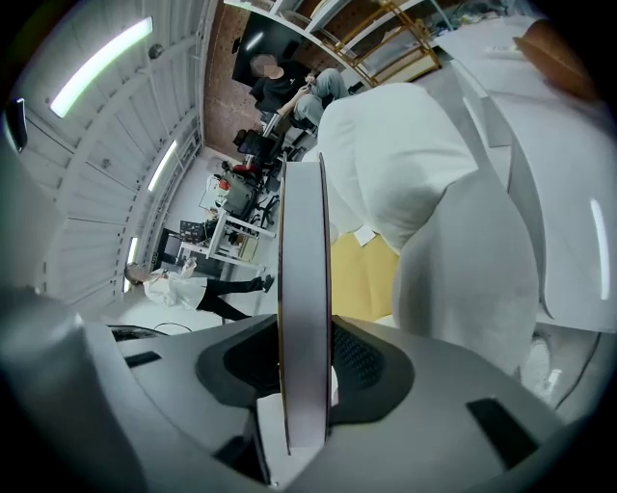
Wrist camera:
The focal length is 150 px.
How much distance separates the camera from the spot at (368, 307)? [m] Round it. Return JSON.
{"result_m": 0.39}
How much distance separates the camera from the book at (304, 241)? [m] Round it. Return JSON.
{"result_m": 0.09}
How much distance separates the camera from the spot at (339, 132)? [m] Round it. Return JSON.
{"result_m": 0.27}
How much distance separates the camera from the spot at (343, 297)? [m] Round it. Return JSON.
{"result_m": 0.48}
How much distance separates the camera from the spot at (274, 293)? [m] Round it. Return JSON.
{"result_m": 1.55}
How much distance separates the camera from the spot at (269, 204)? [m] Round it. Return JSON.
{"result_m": 2.51}
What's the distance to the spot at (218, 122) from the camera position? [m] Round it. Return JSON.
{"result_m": 2.90}
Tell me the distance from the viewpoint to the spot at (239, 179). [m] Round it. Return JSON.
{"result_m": 2.20}
